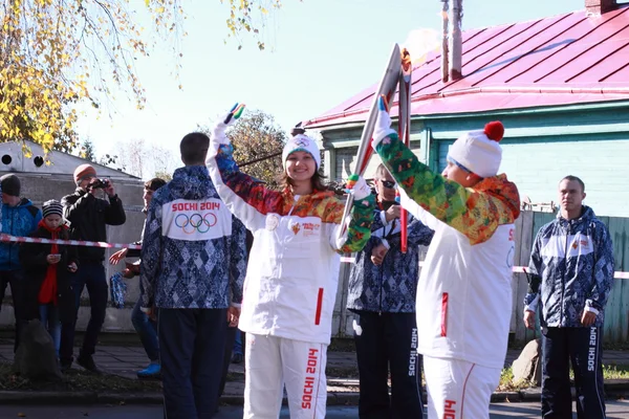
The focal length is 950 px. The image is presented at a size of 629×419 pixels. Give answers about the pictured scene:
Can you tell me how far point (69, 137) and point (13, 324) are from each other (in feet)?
10.2

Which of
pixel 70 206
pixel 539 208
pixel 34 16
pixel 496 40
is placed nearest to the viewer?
pixel 70 206

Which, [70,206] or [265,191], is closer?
[265,191]

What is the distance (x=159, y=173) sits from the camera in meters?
50.0

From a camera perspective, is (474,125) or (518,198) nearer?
(518,198)

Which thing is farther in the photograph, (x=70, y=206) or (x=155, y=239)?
(x=70, y=206)

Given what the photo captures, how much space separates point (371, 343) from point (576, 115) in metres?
10.7

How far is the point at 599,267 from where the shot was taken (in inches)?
297

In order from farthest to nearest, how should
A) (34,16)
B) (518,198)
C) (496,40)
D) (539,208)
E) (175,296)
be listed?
(496,40)
(539,208)
(34,16)
(175,296)
(518,198)

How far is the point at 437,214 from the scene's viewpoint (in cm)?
430

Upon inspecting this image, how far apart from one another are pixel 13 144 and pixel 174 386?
16.8m

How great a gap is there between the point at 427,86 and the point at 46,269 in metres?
12.8

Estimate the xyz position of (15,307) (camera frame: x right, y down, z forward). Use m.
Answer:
(-3.05, 1.00, 9.67)

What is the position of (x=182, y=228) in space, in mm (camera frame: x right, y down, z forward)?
(-855, 126, 6160)

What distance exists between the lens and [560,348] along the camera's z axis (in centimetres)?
759

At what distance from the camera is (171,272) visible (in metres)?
6.14

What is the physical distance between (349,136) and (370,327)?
14.6 metres

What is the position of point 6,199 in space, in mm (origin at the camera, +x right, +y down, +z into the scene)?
(-3173, -103, 9773)

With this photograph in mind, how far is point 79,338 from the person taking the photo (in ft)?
38.5

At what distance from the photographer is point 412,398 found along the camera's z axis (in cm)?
670

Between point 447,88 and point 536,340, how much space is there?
10072 mm

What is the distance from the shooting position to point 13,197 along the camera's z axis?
9.77 metres

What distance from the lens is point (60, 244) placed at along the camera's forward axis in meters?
9.20
